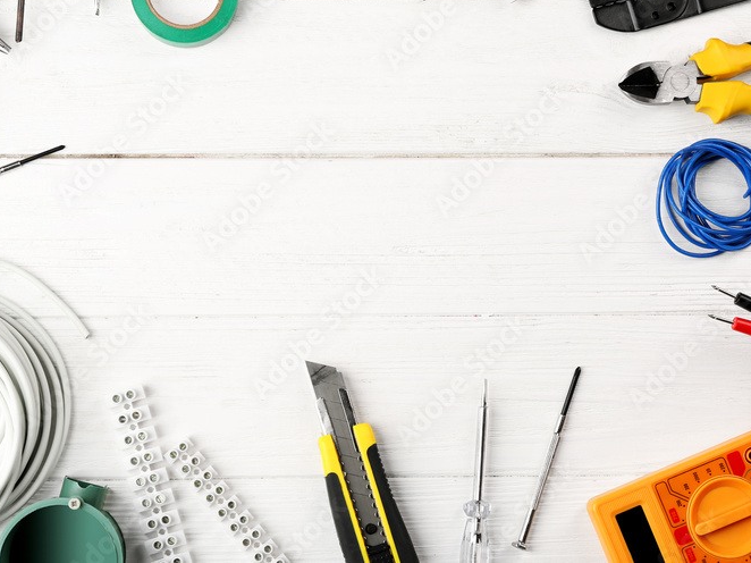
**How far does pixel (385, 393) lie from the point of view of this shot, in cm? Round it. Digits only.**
52

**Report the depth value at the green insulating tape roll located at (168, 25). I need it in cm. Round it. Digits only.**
50

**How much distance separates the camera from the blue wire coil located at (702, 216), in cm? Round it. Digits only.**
52

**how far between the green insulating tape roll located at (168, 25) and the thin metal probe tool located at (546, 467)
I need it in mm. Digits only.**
309

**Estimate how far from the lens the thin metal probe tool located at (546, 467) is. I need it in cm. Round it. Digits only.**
52

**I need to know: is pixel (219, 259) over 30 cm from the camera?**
yes

